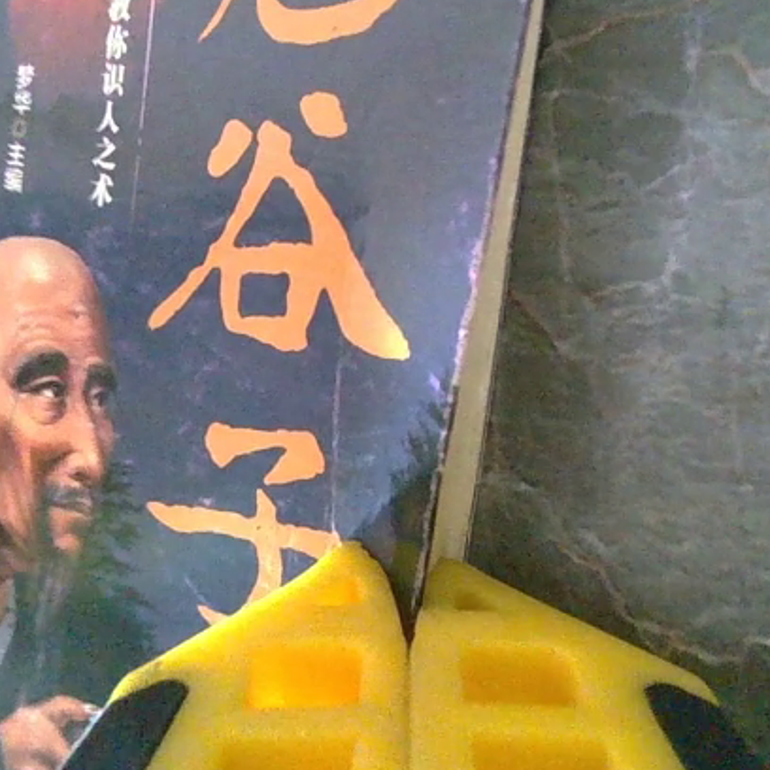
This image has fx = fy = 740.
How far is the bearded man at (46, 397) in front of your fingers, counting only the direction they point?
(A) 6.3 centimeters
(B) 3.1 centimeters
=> (B) 3.1 centimeters
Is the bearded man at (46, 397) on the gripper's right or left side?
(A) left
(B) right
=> (A) left
